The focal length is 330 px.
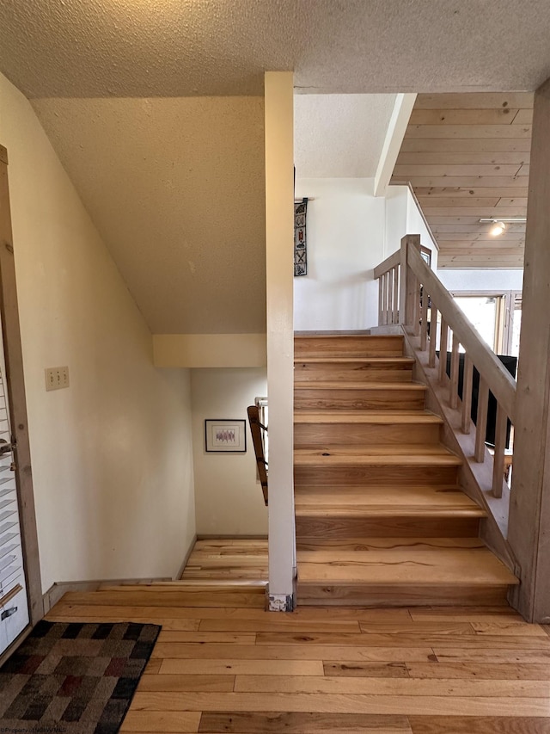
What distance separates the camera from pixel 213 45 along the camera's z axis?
45.2 inches

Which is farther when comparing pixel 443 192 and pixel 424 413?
pixel 443 192

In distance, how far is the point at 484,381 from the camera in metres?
1.69

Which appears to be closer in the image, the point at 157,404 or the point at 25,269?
the point at 25,269

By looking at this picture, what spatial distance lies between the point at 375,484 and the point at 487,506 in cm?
53

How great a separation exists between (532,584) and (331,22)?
86.2 inches

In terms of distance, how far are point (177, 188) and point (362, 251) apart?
2.77 m

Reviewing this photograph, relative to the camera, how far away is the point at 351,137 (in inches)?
142

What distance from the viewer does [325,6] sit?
102cm

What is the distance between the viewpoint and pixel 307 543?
1620 mm

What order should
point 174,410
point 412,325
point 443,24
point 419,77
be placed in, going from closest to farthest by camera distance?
point 443,24, point 419,77, point 412,325, point 174,410

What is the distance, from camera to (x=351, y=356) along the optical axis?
2.88 meters

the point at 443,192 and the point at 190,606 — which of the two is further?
the point at 443,192

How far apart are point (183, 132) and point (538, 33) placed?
1401mm

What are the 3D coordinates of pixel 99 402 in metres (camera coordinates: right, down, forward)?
(-1.04, 0.21, 1.96)

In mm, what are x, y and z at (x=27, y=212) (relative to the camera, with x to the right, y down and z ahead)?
(-1058, -660, 1414)

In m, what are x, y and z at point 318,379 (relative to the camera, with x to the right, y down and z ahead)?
(0.34, 0.10, 2.58)

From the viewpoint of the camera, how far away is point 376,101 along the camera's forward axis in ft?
10.9

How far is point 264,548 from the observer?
13.0 feet

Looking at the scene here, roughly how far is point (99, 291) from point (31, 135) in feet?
2.50

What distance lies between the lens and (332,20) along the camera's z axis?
3.48 feet

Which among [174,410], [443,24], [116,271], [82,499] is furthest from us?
[174,410]

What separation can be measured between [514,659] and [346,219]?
157 inches
